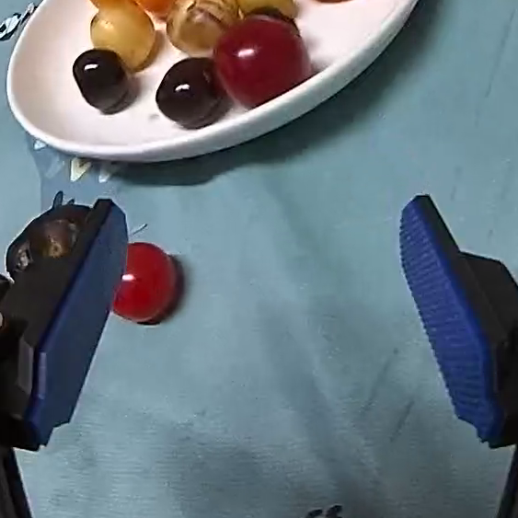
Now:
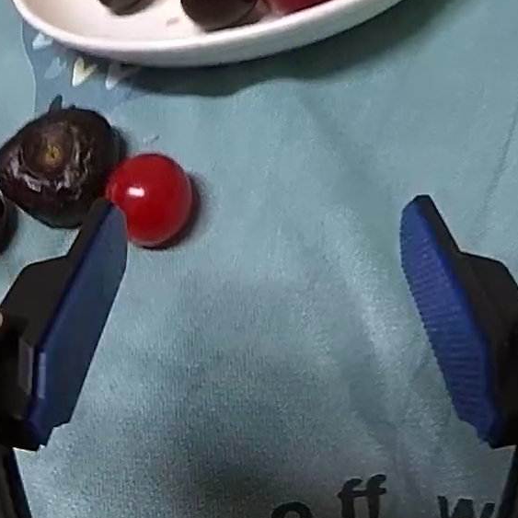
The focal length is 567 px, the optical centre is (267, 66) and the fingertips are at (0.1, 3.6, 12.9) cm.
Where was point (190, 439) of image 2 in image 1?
[181, 481]
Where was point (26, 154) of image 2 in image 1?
[33, 249]
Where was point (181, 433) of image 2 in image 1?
[173, 477]
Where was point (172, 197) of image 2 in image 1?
[158, 279]
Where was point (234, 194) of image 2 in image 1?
[211, 272]
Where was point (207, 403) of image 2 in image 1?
[194, 451]
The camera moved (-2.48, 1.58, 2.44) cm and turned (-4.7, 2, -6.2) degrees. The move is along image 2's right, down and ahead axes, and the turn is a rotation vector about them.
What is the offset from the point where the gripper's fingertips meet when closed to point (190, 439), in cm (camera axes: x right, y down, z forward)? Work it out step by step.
Match in image 1: (181, 481)
Lens distortion: too large to triangulate
Depth by eye ~ 12.6 cm
Right of the camera ~ -2.0 cm
Down from the camera ~ 9.9 cm
Offset = (right, down, depth) - fingertips = (-2.0, 9.9, 12.6) - (0.1, 3.6, 12.9) = (-2.1, 6.3, -0.3) cm
Would the fingertips close on that exact spot? no
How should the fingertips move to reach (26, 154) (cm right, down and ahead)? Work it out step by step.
Match in image 1: (33, 249)
Lens distortion: too large to triangulate
Depth by eye ~ 19.2 cm
Right of the camera ~ -8.8 cm
Down from the camera ~ 3.2 cm
Offset = (right, down, depth) - fingertips = (-8.8, 3.2, 19.2) - (0.1, 3.6, 12.9) = (-8.9, -0.4, 6.3) cm
Would the fingertips close on that exact spot? no
